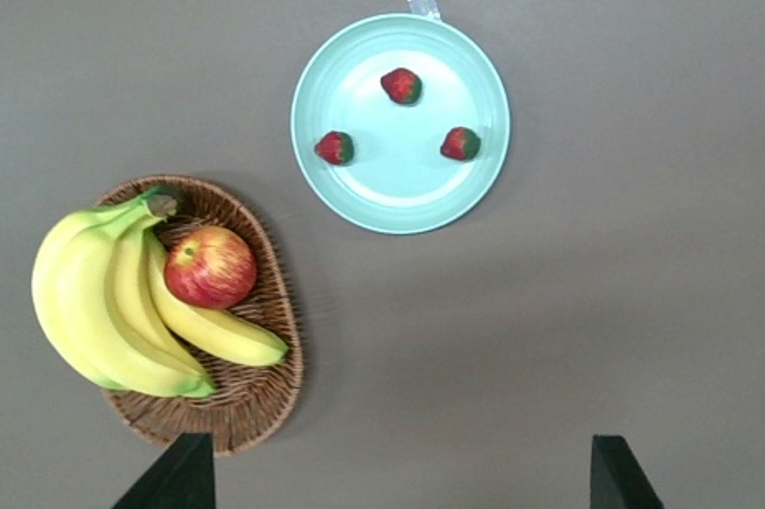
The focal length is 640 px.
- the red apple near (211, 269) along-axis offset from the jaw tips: 39 cm
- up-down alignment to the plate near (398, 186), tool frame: Up 4 cm
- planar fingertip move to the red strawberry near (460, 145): Right 2 cm, then up 8 cm
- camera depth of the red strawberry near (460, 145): 57 cm
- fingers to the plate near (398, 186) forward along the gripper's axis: 44 cm
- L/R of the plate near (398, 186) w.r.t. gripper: Left
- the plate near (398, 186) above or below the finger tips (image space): Above
